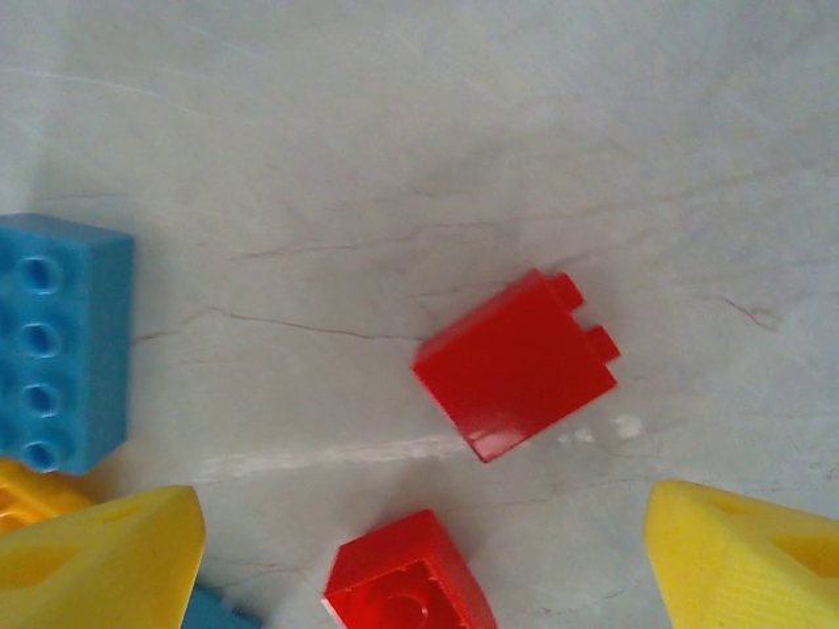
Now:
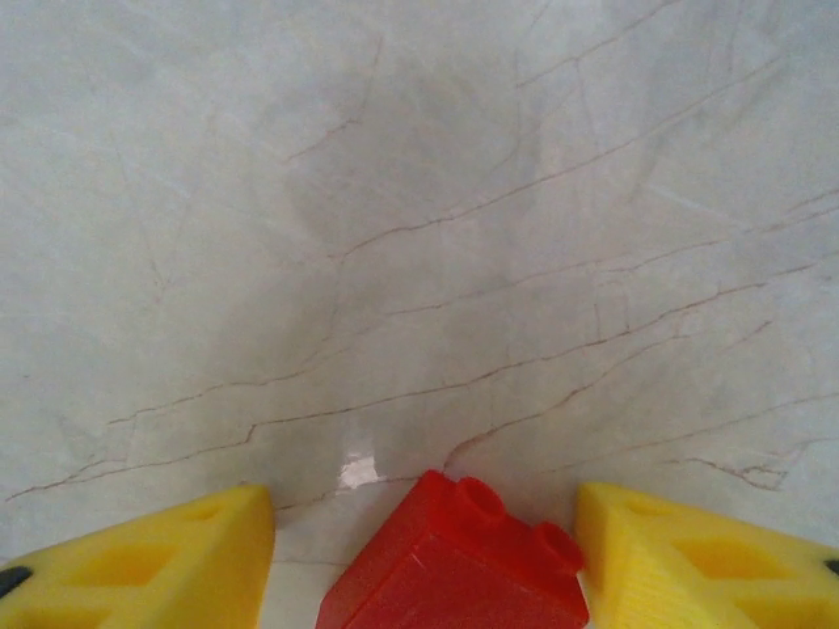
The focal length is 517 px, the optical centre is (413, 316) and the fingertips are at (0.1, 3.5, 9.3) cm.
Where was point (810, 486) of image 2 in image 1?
[798, 331]
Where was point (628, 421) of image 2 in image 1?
[681, 261]
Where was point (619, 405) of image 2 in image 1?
[674, 247]
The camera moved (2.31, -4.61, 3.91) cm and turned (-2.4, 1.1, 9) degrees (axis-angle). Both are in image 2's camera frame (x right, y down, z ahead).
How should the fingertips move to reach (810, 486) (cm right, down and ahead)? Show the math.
Same point in image 1: (798, 331)
Lens distortion: small
With the camera's turn undone = (798, 331) rotated by (2.4, -1.1, -9) degrees = (780, 250)
Parallax in y = 250 - 486 = -236 px
Pixels from centre = 250 - 316 = -66 px
Depth = (focal length * move down - pixels from centre * move ahead) / parallax = (517 * (-4.61) - (-66) * 3.91) / (-236) = (-2383.37 - (-258.06)) / (-236) = -2125.31 / (-236) = 9.0 cm
Right of the camera = (x - centre x) * depth / focal length = (810 - 413) * 9.0 / 517 = 6.9 cm
Down from the camera = (y - centre y) * depth / focal length = (486 - 316) * 9.0 / 517 = 3.0 cm
Offset = (right, down, depth) - fingertips = (6.9, 3.0, 9.0) - (0.1, 3.5, 9.3) = (6.8, -0.5, -0.3) cm
Would the fingertips close on that exact spot? no
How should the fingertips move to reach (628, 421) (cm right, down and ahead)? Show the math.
Same point in image 1: (681, 261)
Lens distortion: small
With the camera's turn undone = (681, 261) rotated by (2.4, -1.1, -9) degrees = (657, 199)
Parallax in y = 199 - 421 = -222 px
Pixels from centre = 199 - 316 = -117 px
Depth = (focal length * move down - pixels from centre * move ahead) / parallax = (517 * (-4.61) - (-117) * 3.91) / (-222) = (-2383.37 - (-457.47)) / (-222) = -1925.9 / (-222) = 8.7 cm
Right of the camera = (x - centre x) * depth / focal length = (628 - 413) * 8.7 / 517 = 3.6 cm
Down from the camera = (y - centre y) * depth / focal length = (421 - 316) * 8.7 / 517 = 1.8 cm
Offset = (right, down, depth) - fingertips = (3.6, 1.8, 8.7) - (0.1, 3.5, 9.3) = (3.5, -1.7, -0.6) cm
Would the fingertips close on that exact spot? maybe
